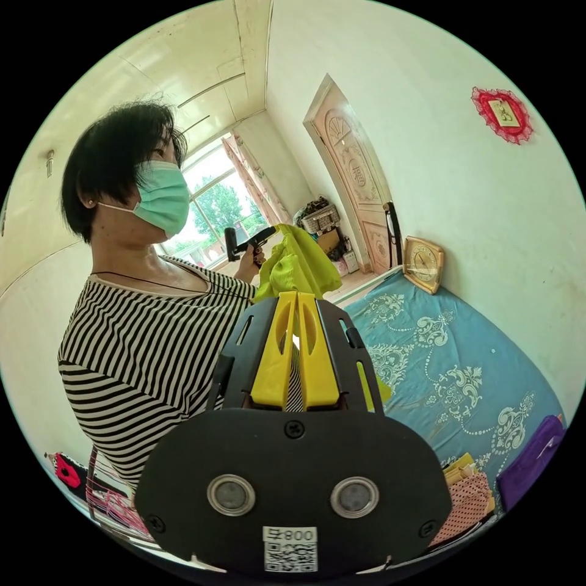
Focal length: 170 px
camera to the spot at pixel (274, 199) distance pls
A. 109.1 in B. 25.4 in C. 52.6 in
A

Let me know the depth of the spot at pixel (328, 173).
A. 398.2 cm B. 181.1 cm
B

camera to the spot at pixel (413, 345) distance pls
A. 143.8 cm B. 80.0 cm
B

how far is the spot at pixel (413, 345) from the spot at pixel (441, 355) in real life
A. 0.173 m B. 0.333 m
A

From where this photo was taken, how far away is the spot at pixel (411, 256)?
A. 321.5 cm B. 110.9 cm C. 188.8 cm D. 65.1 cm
B

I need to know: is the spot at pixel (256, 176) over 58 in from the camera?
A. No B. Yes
B

